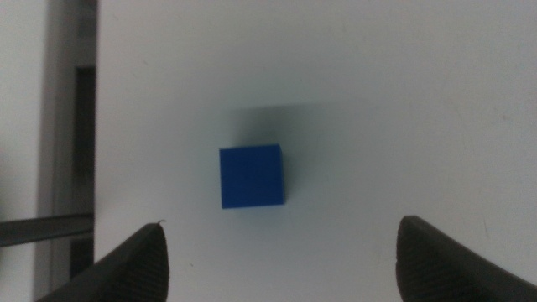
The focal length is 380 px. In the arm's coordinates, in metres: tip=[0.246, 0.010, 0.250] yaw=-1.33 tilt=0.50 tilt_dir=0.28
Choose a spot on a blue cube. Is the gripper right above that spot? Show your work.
Blue cube: pixel (250, 164)
Where the gripper would land: (282, 218)
Error right in the image ≈ -0.023 m
Error up in the image ≈ 0.045 m
Image right, in the arm's axes = (cos(yaw), sin(yaw)) = (cos(-1.33), sin(-1.33)) = (0.238, -0.971)
Image up, in the arm's axes = (-sin(yaw), cos(yaw)) = (0.971, 0.238)
Move = error right × image right + error up × image up = -0.023 × (0.238, -0.971) + 0.045 × (0.971, 0.238) = (0.038, 0.033) m
Target = tip + move = (0.246, 0.010) + (0.038, 0.033) = (0.284, 0.043) m
Distance to move = √(0.038² + 0.033²) = 0.050 m
Lined up (within 0.02 m)? 0.050 ≥ 0.02, so no
